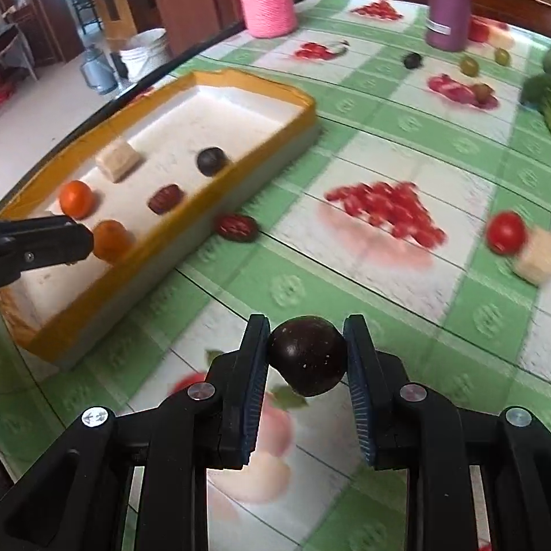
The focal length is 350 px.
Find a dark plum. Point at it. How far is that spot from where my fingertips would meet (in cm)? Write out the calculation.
Where the fingertips would meet: pixel (305, 330), depth: about 12.9 cm
Dark plum: pixel (307, 356), depth: about 10.5 cm
Ahead = object depth - fingertip depth = 10.5 - 12.9 = -2.4 cm
Right of the fingertips: about 0.1 cm
Down from the fingertips: about 0.2 cm
Straight-line distance = sqrt(ahead^2 + right^2 + down^2) = sqrt((-2.4)^2 + 0.1^2 + 0.2^2) = 2.4 cm
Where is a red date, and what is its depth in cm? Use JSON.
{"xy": [238, 226], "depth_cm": 24.1}
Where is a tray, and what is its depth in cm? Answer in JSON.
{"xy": [248, 171], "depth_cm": 25.2}
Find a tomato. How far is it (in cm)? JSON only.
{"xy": [505, 232], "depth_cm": 20.9}
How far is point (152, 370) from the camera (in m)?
0.199
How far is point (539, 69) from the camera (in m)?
0.385
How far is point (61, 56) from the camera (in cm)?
272.0
